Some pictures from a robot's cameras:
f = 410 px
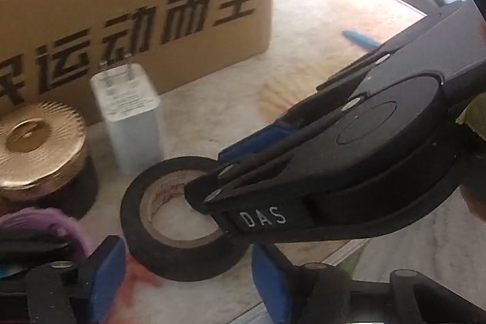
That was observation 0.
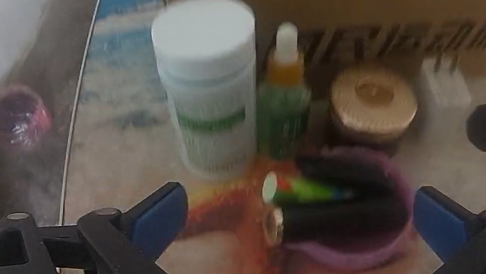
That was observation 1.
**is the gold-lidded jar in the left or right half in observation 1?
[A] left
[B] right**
B

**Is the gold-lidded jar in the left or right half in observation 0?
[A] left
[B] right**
A

